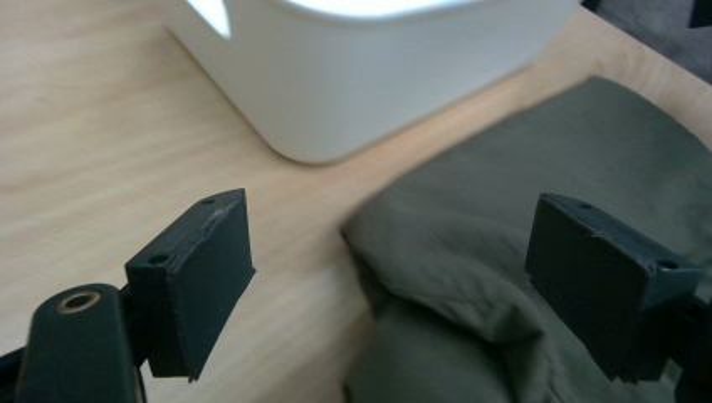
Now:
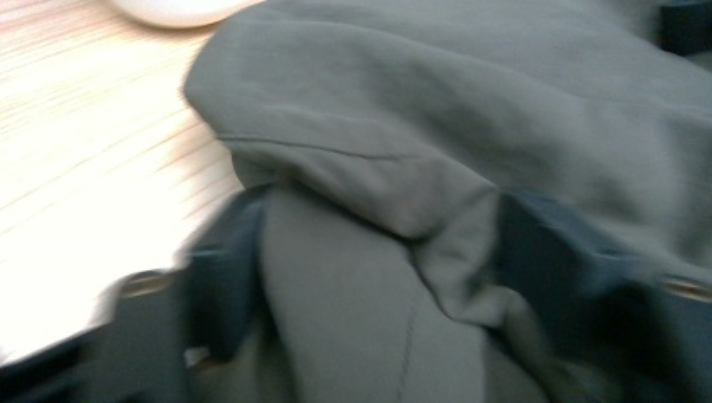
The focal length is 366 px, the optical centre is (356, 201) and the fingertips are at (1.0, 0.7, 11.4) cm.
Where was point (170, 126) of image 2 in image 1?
[299, 249]
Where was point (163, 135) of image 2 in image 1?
[293, 255]
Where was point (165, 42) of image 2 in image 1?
[300, 171]
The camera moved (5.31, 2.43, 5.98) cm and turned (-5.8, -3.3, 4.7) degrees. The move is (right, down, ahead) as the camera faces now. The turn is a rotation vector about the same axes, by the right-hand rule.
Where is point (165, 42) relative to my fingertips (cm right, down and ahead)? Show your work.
Match in image 1: (300, 171)
Lens distortion: small
Corrected for the turn = (300, 171) rotated by (5.8, 3.3, -4.7) degrees = (317, 138)
Shift in x = 317 - 165 = 152 px
Pixels from centre = 317 - 356 = -39 px
Depth = (focal length × move right - pixels from centre × move ahead) / shift = (366 × 5.31 - (-39) × 5.98) / 152 = (1943.46 - (-233.22)) / 152 = 2176.68 / 152 = 14.3 cm
Right of the camera = (x - centre x) × depth / focal length = (165 - 356) × 14.3 / 366 = -7.5 cm
Down from the camera = (y - centre y) × depth / focal length = (42 - 201) × 14.3 / 366 = -6.2 cm
Offset = (right, down, depth) - fingertips = (-7.5, -6.2, 14.3) - (1.0, 0.7, 11.4) = (-8.5, -6.9, 2.9) cm
Would the fingertips close on that exact spot? no
